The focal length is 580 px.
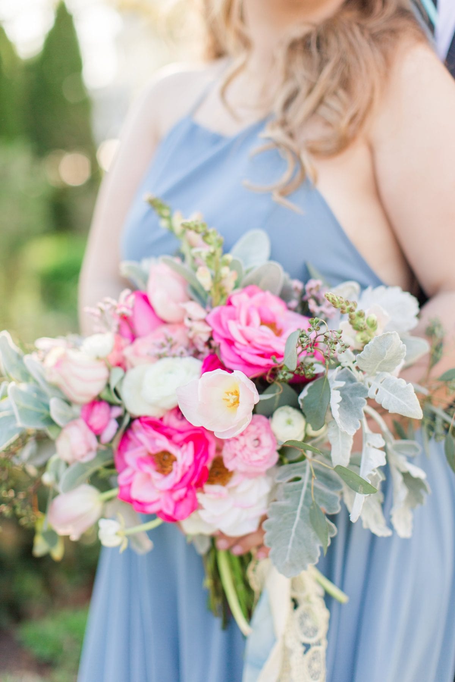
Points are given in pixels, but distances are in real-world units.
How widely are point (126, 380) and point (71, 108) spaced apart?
357 inches

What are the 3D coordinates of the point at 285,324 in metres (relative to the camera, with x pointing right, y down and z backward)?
(0.11, -0.03, -1.08)

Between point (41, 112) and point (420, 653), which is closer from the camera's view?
point (420, 653)

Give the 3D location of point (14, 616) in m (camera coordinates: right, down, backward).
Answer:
(-1.14, 1.48, -3.14)

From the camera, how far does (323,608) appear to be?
1.19 meters

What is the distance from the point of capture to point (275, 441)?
1045mm

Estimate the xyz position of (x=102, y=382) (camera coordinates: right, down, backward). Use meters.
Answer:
(-0.24, 0.08, -1.13)

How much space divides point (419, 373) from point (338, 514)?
36 cm

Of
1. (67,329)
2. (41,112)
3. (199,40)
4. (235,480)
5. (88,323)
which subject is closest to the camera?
(235,480)

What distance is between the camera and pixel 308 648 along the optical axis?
4.03 feet

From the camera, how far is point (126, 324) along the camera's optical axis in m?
1.22

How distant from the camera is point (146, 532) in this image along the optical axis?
4.71 feet

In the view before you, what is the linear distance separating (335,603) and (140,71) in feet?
43.1

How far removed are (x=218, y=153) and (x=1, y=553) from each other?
249 centimetres

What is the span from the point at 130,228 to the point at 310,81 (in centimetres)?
61

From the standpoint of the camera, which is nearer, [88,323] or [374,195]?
[374,195]

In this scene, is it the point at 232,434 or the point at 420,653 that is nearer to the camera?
the point at 232,434

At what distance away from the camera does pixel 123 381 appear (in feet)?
3.78

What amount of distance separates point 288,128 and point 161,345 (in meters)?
0.65

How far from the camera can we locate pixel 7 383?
3.97ft

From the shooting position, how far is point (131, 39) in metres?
12.1

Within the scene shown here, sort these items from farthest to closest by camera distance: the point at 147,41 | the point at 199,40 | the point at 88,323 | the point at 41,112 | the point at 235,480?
1. the point at 147,41
2. the point at 41,112
3. the point at 199,40
4. the point at 88,323
5. the point at 235,480

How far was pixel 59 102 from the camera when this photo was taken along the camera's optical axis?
8961mm
